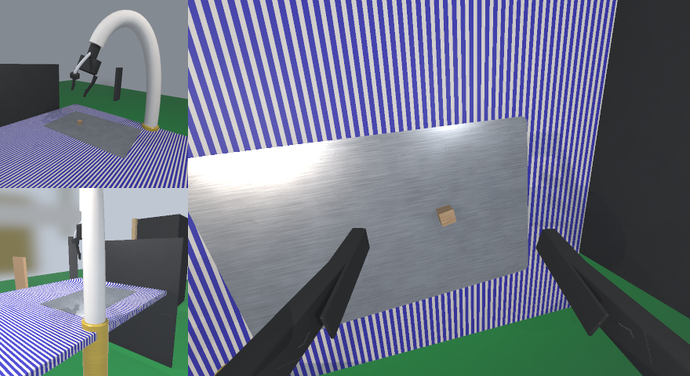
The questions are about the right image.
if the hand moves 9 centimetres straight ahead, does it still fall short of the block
Yep.
